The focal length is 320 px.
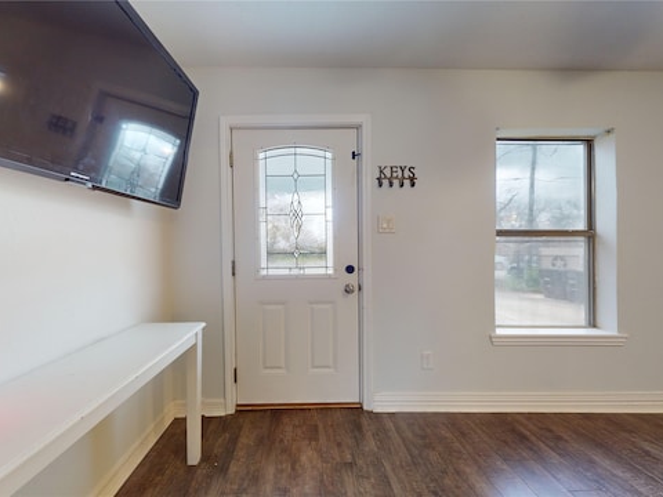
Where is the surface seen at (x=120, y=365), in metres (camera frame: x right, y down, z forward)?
(-0.74, 0.41, 1.05)

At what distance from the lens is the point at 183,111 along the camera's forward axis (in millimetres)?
1538

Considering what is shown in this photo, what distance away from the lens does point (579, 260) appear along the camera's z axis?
2488mm

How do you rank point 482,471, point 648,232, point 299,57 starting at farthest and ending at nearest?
point 648,232 → point 299,57 → point 482,471

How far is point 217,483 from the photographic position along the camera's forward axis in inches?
57.5

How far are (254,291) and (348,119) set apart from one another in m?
1.33

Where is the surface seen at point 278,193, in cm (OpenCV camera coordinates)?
(-38, -38, 217)

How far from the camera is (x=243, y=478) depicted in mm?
1504

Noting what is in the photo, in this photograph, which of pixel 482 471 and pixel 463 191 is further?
pixel 463 191

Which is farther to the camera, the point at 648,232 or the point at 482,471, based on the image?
the point at 648,232

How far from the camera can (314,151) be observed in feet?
7.14

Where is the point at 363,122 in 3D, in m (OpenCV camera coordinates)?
(0.20, -0.85, 2.16)

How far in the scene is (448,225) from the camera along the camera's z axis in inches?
87.4

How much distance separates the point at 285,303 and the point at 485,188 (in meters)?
1.57

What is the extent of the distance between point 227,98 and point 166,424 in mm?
2144

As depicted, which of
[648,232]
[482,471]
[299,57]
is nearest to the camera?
[482,471]

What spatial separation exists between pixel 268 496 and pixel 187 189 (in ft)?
5.86

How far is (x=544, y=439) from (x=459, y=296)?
906mm

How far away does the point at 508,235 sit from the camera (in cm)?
242

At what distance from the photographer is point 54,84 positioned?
83 centimetres

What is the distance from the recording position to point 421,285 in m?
2.21

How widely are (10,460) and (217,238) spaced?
5.30 feet

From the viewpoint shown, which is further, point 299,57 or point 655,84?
point 655,84
